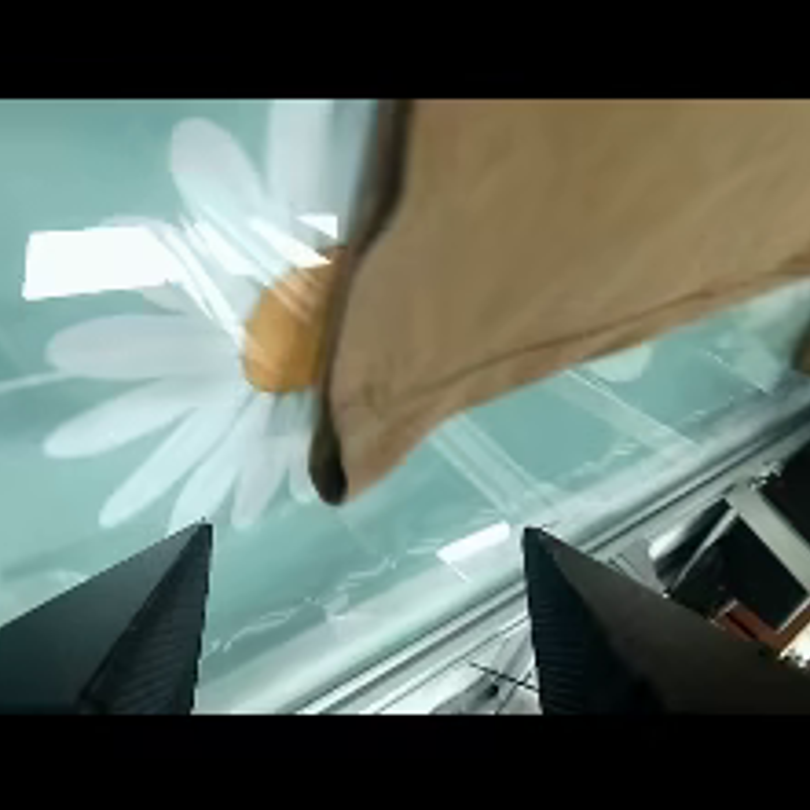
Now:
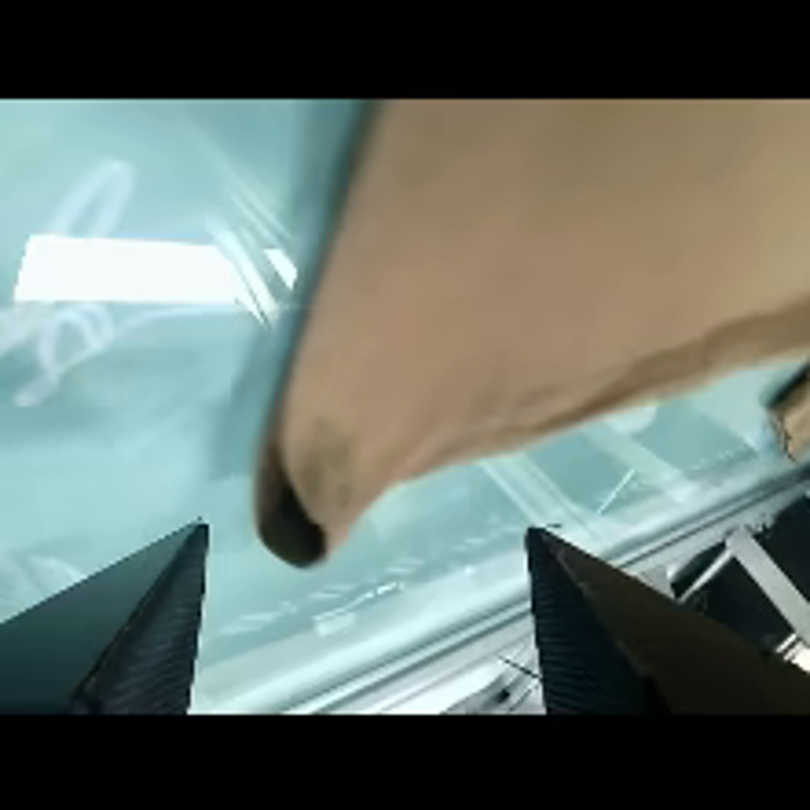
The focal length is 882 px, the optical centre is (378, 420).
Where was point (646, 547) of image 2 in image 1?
[627, 522]
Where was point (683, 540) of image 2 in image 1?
[672, 506]
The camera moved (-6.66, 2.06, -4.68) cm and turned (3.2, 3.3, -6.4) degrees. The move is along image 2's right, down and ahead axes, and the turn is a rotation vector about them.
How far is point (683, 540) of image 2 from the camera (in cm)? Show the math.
Same point in image 1: (672, 506)
Lens distortion: small
Without the rotation = (672, 506) rotated by (-3.2, -3.3, 6.4) degrees = (605, 583)
Shift in x = 605 - 683 = -78 px
Pixels from centre = 605 - 378 = 227 px
Depth = (focal length · move right - pixels from centre · move ahead) / shift = (882 · (-6.66) - 227 · (-4.68)) / (-78) = (-5874.12 - (-1062.36)) / (-78) = -4811.76 / (-78) = 61.7 cm
